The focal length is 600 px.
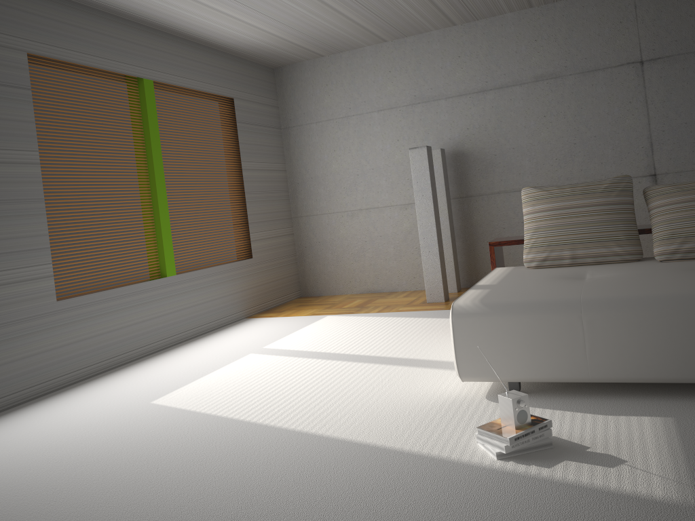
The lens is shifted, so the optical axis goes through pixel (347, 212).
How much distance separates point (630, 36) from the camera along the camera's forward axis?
6.44 metres

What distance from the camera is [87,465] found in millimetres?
2955

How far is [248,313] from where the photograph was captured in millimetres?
6988

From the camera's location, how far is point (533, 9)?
6.81 meters

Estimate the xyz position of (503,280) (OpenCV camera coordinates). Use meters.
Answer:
(1.03, 0.45, 3.96)

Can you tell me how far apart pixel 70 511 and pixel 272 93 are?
6.27 meters

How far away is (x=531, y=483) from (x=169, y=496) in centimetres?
146

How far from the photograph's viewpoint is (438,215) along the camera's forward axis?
21.5ft

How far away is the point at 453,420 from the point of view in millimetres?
2983

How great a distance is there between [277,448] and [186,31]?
469 cm

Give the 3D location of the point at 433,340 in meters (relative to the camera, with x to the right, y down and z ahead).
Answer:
(0.68, 1.01, 4.72)

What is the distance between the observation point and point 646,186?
21.2 ft

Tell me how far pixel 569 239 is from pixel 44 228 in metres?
3.90

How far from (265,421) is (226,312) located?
3.41 metres

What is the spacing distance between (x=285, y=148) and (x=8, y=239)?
431 centimetres

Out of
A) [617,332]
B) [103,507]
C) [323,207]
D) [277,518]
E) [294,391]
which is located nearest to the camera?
[277,518]

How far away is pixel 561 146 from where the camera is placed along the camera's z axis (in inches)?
267

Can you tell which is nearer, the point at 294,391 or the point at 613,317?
the point at 613,317

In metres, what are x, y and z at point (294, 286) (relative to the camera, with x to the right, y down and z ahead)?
(-0.71, 1.00, 8.06)

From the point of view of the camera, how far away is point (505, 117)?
7.00 m

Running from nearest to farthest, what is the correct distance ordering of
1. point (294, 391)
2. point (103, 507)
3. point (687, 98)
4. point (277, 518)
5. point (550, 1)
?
point (277, 518), point (103, 507), point (294, 391), point (687, 98), point (550, 1)

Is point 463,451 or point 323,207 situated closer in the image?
point 463,451

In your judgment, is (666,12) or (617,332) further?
(666,12)
